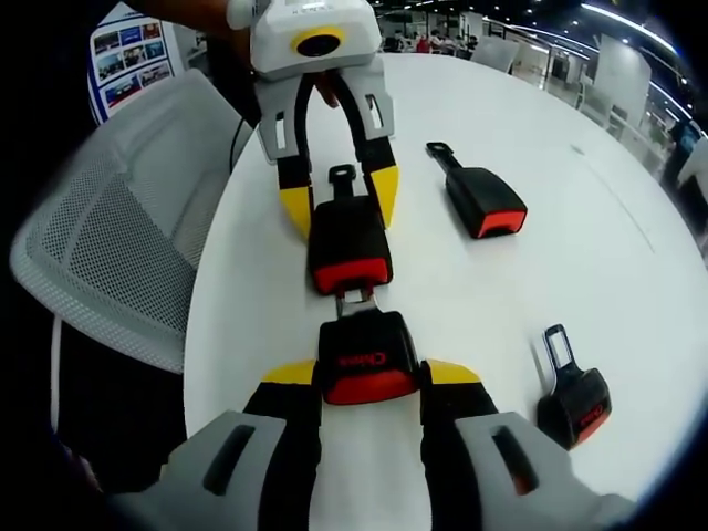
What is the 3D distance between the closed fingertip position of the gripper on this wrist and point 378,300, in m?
0.04

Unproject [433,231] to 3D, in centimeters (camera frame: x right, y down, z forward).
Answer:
(5.6, -2.2, 17.6)

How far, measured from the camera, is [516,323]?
125 millimetres

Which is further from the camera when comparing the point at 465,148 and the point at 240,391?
the point at 465,148

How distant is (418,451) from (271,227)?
0.664 feet

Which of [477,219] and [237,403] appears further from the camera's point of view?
[477,219]

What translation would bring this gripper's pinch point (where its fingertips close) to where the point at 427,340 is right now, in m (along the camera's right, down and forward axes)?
(0.035, -0.014, 0.003)

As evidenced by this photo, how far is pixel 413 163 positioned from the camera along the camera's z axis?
23.5 cm

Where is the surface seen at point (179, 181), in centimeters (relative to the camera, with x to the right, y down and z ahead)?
(-26.4, -11.4, 25.1)

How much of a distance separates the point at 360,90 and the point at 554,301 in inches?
8.34

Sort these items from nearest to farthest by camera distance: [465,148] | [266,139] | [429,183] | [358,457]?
[358,457]
[266,139]
[429,183]
[465,148]

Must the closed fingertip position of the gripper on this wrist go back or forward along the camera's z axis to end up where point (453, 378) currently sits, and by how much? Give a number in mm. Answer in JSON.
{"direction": "back", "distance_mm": 43}

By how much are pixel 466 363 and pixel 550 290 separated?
3.63 inches

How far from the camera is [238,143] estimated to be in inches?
13.40

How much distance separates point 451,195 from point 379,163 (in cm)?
7.3

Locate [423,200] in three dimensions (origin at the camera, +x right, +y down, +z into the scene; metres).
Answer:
(0.055, -0.053, 0.198)

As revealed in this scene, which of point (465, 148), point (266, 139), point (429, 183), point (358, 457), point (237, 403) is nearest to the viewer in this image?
point (358, 457)

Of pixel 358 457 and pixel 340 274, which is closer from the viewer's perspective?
pixel 358 457

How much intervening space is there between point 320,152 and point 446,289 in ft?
0.74

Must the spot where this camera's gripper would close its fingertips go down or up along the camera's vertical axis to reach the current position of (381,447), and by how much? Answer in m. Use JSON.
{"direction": "down", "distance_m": 0.038}

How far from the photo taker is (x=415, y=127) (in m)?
0.29

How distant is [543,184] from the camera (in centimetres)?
20.5

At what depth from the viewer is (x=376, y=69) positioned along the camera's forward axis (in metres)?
0.13

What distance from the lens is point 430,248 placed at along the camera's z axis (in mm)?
167

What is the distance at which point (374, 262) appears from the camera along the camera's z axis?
0.14 metres

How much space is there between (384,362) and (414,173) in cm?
18.7

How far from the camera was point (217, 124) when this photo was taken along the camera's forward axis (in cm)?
30.1
